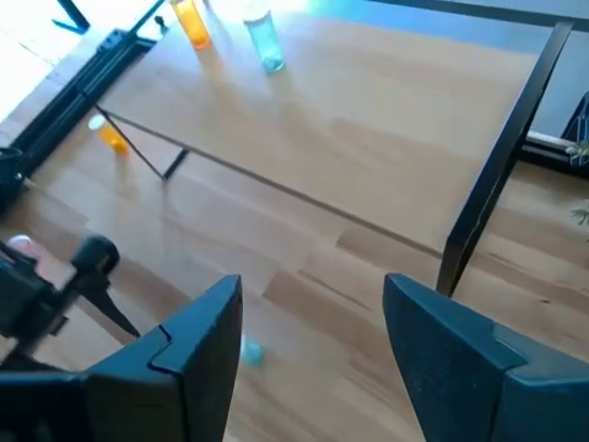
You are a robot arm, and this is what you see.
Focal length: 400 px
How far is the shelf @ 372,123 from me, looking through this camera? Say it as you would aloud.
thirty-four centimetres

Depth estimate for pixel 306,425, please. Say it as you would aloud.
thirty-eight centimetres

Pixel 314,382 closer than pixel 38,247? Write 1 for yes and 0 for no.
1

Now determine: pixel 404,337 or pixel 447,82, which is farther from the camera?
pixel 447,82

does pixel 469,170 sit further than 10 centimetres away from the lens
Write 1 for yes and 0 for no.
1

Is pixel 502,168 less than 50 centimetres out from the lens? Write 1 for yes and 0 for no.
1

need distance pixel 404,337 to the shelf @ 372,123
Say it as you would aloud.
twenty-eight centimetres

